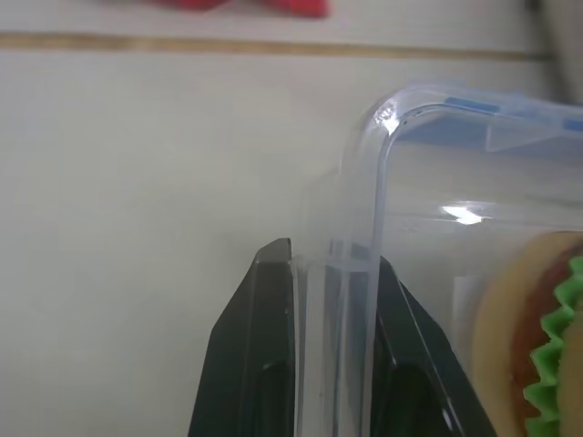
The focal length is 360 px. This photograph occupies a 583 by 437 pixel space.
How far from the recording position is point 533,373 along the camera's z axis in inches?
4.23

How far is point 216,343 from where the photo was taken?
63 mm

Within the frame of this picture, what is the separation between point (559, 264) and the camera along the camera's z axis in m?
0.115

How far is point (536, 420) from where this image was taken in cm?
10.0

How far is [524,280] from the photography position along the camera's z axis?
122 mm
